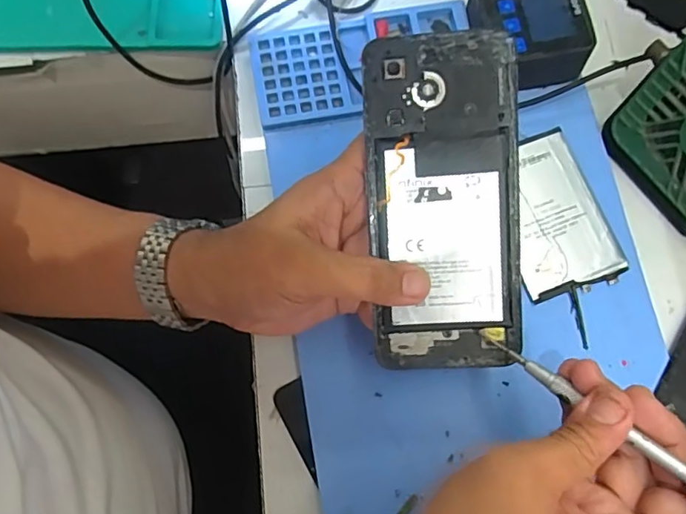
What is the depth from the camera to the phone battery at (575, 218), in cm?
34.5
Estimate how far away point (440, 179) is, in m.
0.279
